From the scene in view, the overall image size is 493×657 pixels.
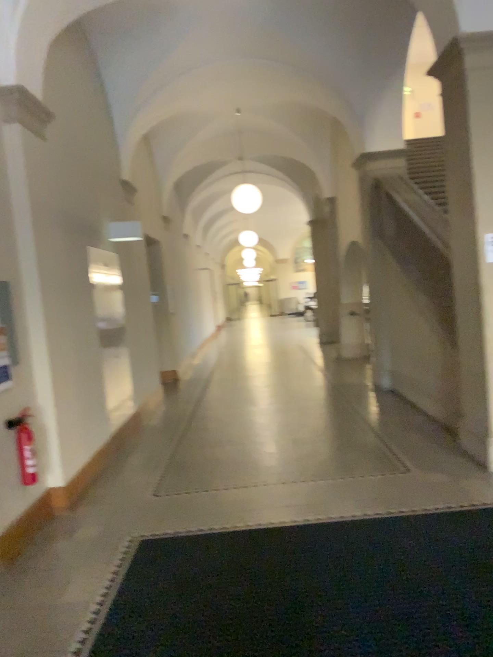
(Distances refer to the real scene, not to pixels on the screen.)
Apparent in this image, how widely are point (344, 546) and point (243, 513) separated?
2.80 ft

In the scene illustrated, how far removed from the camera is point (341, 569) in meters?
2.96

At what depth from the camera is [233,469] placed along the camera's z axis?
473cm

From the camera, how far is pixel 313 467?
4605 millimetres

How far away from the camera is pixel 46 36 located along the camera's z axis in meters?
4.44

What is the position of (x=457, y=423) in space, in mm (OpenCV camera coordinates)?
(1930, 932, 4941)

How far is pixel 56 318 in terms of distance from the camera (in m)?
4.42

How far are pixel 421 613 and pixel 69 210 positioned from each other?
162 inches

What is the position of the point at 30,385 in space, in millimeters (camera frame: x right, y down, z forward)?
(-1585, 471, 4004)

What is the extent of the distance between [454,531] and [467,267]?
2092 mm

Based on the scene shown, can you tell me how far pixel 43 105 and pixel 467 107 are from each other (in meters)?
3.37

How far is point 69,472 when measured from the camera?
14.6 feet

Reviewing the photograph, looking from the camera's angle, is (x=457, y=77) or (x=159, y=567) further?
(x=457, y=77)

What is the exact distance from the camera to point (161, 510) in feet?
13.2

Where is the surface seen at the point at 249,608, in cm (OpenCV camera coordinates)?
(2, 142, 269)

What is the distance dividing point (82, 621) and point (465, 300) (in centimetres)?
357

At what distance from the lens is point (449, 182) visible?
4477mm

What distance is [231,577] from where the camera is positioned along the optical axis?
3.00 meters

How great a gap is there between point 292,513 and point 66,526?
164cm
